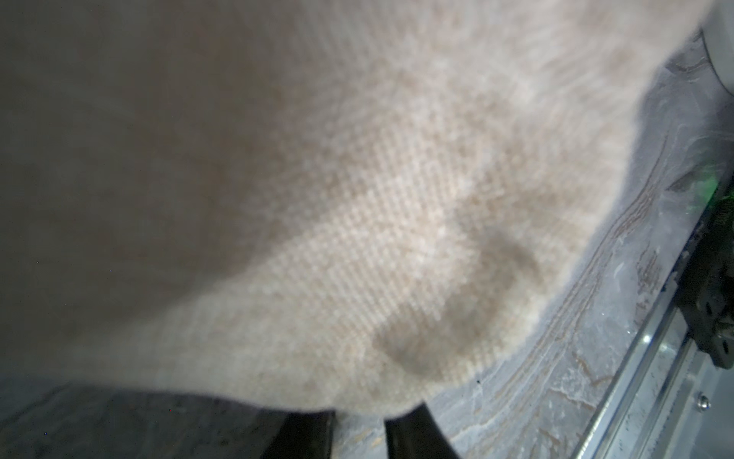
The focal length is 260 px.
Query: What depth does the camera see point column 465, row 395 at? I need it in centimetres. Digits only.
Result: 11.8
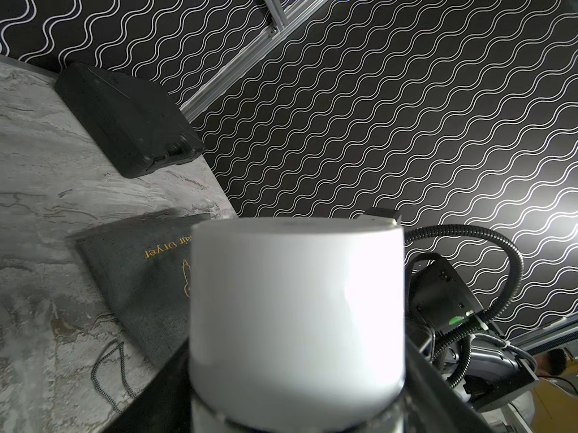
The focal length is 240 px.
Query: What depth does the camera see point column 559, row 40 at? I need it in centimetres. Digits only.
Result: 50.6
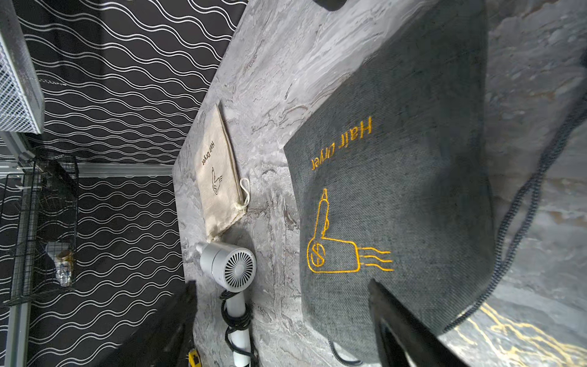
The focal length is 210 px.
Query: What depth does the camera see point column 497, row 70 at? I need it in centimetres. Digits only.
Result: 14.0
